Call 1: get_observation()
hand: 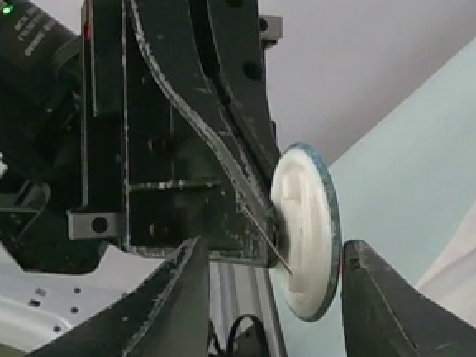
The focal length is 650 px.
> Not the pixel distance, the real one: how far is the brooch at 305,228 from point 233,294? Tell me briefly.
Around 573 mm, point to point.
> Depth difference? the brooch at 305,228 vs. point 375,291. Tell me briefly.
Just about 47 mm.
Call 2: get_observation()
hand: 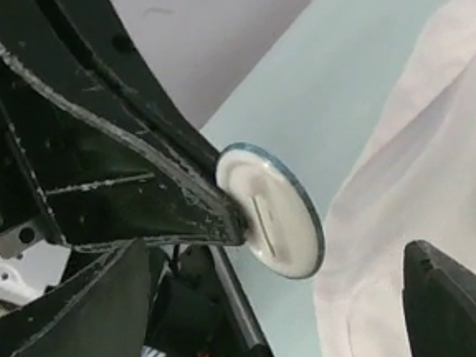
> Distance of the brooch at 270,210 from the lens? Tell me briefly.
It's about 179 mm away.
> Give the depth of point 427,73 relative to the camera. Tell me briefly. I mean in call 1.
Roughly 744 mm from the viewpoint.
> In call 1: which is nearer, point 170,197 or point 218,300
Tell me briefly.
Point 170,197 is nearer.
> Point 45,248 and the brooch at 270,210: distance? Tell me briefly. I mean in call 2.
About 367 mm.
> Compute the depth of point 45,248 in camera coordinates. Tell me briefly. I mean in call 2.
508 mm or so.
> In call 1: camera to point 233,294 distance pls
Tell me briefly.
Around 713 mm.
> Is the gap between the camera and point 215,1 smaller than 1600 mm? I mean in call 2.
yes
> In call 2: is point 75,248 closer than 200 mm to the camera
no
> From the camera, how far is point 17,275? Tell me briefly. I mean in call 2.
495 mm.
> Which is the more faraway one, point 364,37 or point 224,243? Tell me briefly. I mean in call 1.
Farther: point 364,37
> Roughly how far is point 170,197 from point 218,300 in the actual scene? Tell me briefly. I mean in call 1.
Approximately 528 mm.
